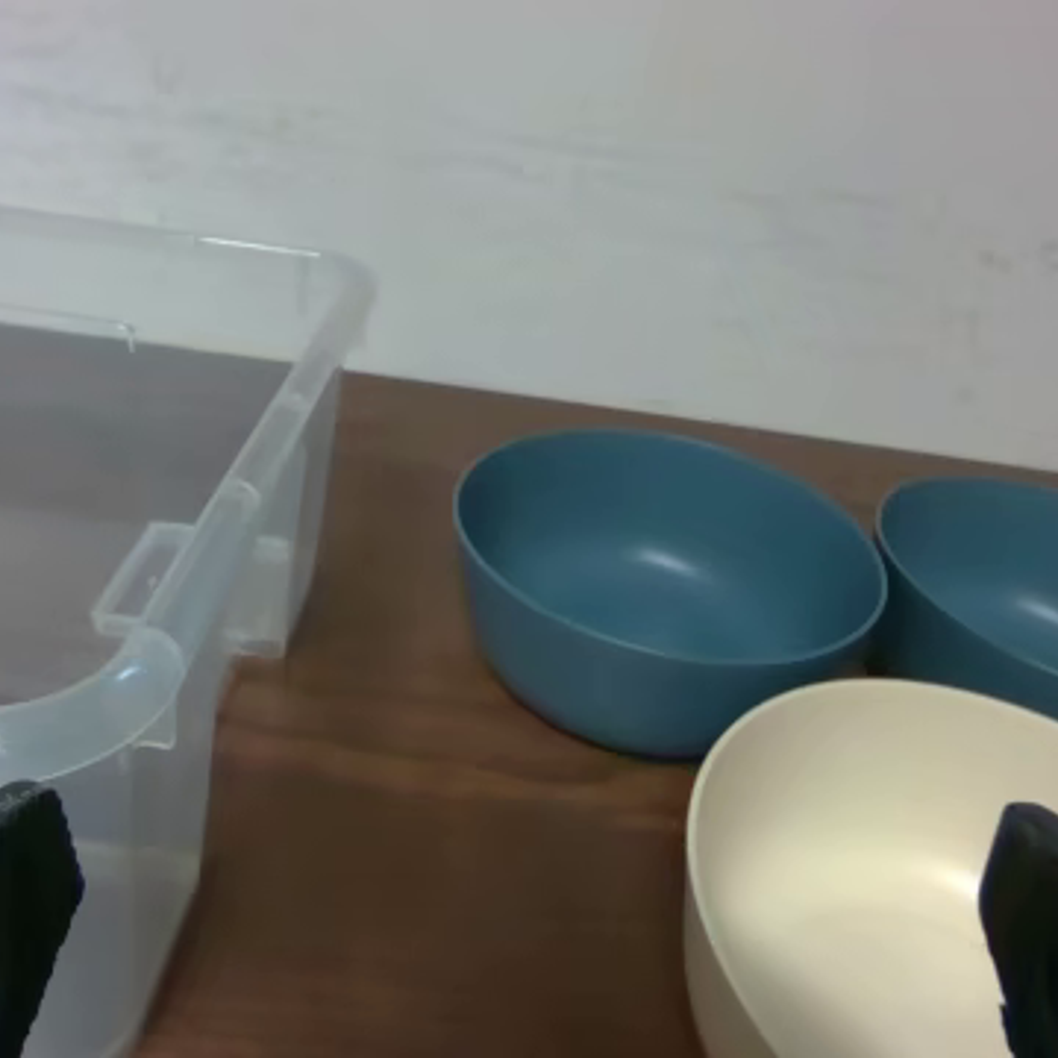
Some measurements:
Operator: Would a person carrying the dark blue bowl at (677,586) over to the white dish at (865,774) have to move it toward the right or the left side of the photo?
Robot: right
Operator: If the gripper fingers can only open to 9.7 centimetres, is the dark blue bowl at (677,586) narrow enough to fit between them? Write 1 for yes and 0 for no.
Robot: 0
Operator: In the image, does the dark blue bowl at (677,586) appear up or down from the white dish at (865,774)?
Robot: up
